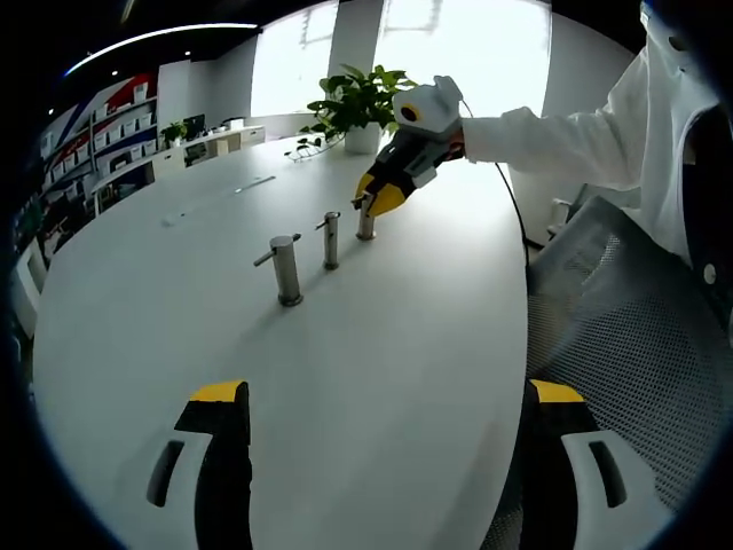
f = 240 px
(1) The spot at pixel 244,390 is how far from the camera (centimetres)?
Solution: 9 centimetres
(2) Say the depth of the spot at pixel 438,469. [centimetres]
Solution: 12 centimetres
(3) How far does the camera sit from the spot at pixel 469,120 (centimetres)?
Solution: 26 centimetres
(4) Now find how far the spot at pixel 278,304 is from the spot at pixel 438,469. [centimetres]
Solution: 20 centimetres
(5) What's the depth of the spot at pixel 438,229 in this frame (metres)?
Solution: 0.37 metres
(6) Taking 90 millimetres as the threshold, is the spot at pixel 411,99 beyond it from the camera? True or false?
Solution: true
